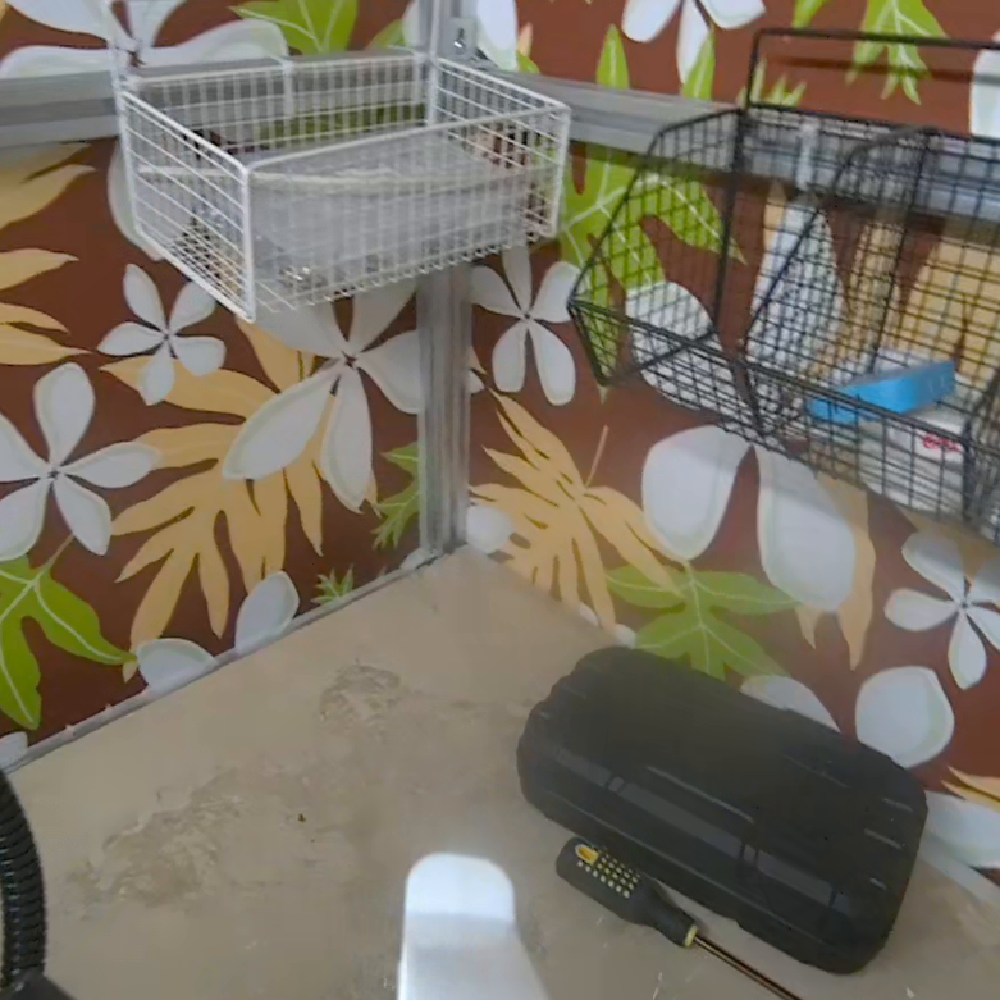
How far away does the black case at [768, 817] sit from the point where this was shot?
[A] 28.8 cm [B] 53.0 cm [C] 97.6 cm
[B]
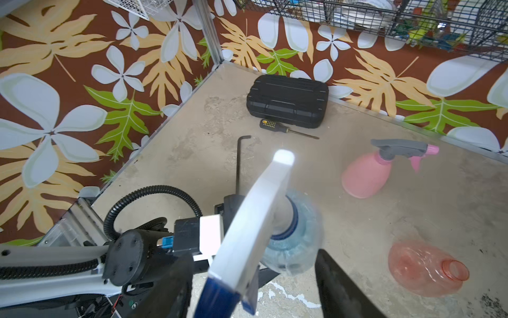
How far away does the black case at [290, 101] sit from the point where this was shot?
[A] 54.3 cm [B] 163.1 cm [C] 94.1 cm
[A]
